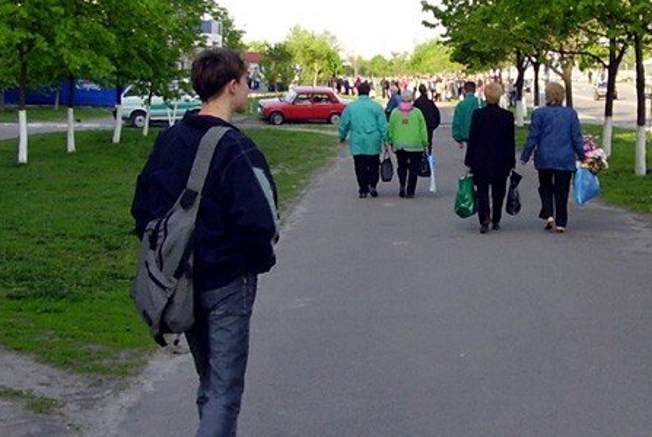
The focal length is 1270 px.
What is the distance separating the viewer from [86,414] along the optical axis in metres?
6.96

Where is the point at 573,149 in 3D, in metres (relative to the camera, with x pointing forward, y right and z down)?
(14.22, 2.81, -0.78)

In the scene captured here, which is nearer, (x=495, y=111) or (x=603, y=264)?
(x=603, y=264)

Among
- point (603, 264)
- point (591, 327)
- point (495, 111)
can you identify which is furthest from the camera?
point (495, 111)

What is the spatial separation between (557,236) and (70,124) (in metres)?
18.5

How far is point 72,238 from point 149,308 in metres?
9.28

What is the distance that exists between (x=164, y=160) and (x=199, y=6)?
2882 centimetres

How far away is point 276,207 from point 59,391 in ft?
9.43

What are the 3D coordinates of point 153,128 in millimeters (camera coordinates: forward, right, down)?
(49339, -6527, -3447)

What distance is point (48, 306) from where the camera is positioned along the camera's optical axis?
9959mm

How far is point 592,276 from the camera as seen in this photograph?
11105 mm

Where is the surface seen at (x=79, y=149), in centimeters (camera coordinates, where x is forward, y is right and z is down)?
(3130, -589, -169)

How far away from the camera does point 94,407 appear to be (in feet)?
23.3

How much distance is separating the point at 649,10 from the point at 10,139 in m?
23.8

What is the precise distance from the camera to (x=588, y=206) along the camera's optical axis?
17489mm

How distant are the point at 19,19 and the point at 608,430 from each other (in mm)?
18946

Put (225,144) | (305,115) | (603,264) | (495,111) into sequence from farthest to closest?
(305,115) → (495,111) → (603,264) → (225,144)

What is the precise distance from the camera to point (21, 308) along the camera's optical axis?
32.6 ft

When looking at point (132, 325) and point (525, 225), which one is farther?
point (525, 225)

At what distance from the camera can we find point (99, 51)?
25220mm

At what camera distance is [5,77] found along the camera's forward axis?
25942 mm

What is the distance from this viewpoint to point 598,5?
54.7 feet

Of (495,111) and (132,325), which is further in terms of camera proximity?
(495,111)
